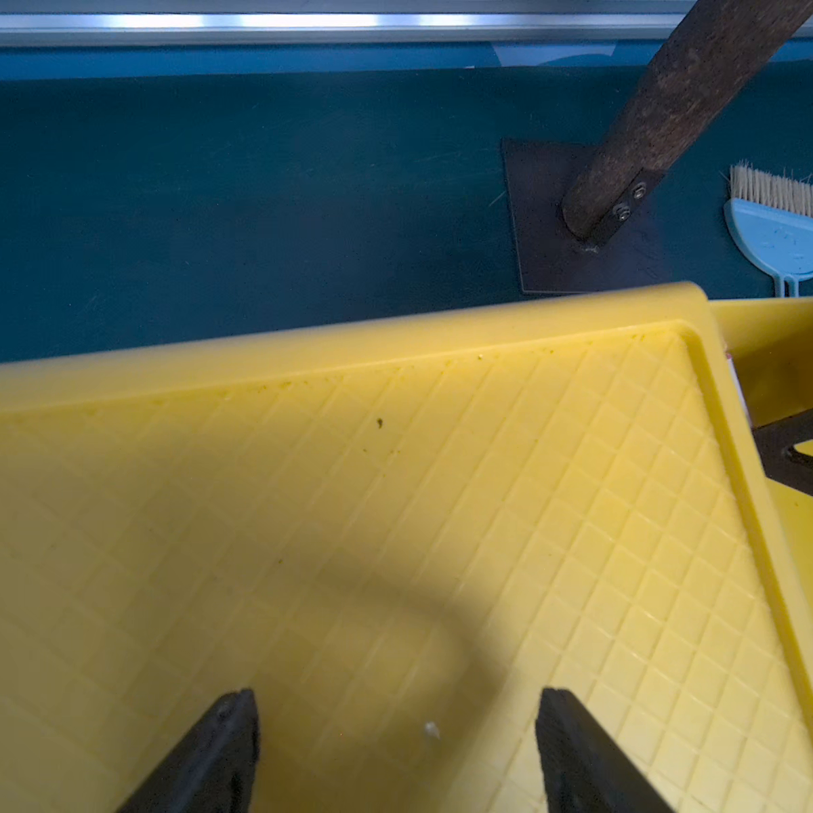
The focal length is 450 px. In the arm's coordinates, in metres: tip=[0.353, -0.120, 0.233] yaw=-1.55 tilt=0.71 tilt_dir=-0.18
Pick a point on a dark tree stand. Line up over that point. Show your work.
Dark tree stand: pixel (559, 225)
Going straight down, the gripper lands at: (395, 666)
Gap right in the image ≈ 0.176 m
Gap up in the image ≈ 0.266 m
Image right, in the arm's axes = (cos(yaw), sin(yaw)) = (cos(-1.55), sin(-1.55)) = (0.021, -1.000)
Image up, in the arm's axes = (-sin(yaw), cos(yaw)) = (1.000, 0.021)
Move = gap right * image right + gap up * image up = 0.176 * (0.021, -1.000) + 0.266 * (1.000, 0.021) = (0.270, -0.170) m
Target = tip + move = (0.353, -0.120) + (0.270, -0.170) = (0.623, -0.290) m
Distance to move = sqrt(0.270^2 + (-0.170)^2) = 0.319 m
Lined up before moving (within 0.02 m)? 0.319 >= 0.02, so no
